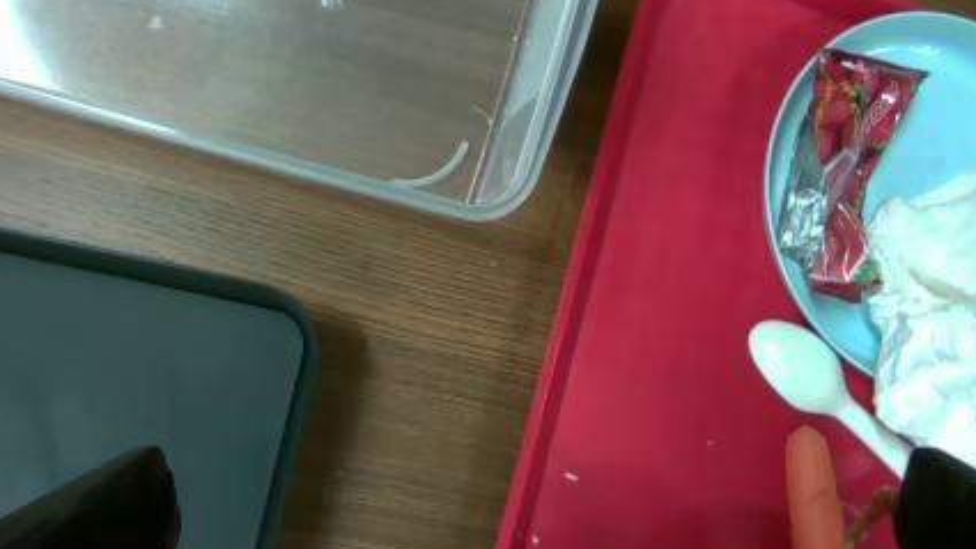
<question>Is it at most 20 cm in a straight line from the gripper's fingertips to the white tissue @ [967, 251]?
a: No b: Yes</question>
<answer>a</answer>
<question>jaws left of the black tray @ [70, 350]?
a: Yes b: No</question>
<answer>b</answer>
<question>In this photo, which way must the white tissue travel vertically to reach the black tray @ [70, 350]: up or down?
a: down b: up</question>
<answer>a</answer>
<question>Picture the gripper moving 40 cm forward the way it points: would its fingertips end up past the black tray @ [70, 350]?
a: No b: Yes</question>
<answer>b</answer>
